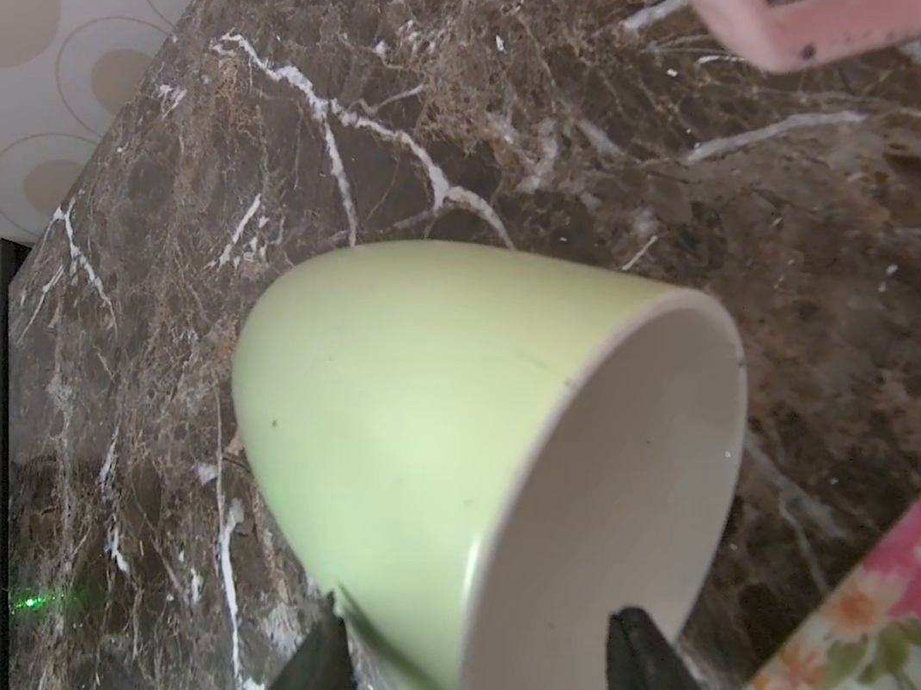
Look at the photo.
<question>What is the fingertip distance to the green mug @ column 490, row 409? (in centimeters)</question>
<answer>4.3 cm</answer>
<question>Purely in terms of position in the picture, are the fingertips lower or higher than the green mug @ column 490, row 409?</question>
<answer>lower</answer>
